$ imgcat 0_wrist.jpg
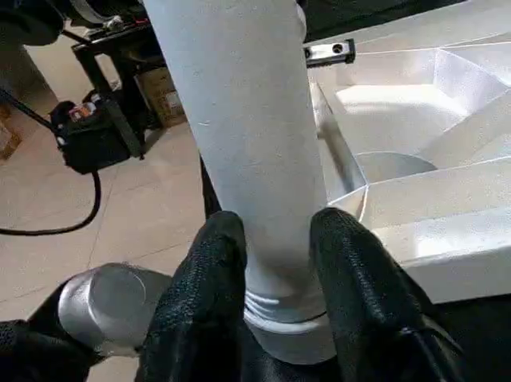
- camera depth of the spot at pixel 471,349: 17.2 cm
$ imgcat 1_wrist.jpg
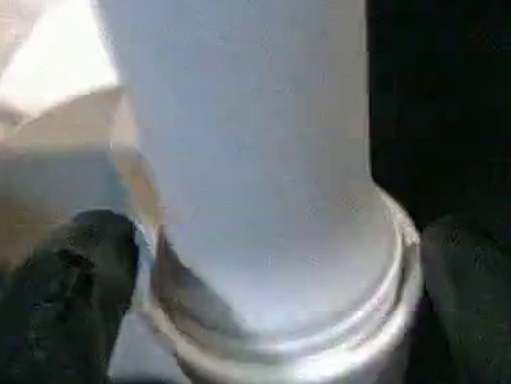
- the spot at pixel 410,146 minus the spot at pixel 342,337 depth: 17.4 cm
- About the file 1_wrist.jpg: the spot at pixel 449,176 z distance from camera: 24.8 cm
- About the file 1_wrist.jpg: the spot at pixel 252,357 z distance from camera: 9.5 cm
